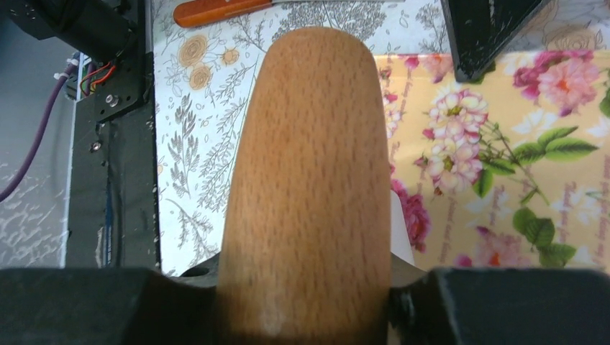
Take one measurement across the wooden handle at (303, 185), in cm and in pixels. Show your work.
Actual size ≈ 3.3 cm
Endpoints: (231, 185), (389, 186)
Size in pixels = √((389 − 231)² + (186 − 185)²) = 158 px
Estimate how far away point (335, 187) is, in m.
0.058
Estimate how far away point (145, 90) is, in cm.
34.7
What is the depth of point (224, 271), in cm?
5.9
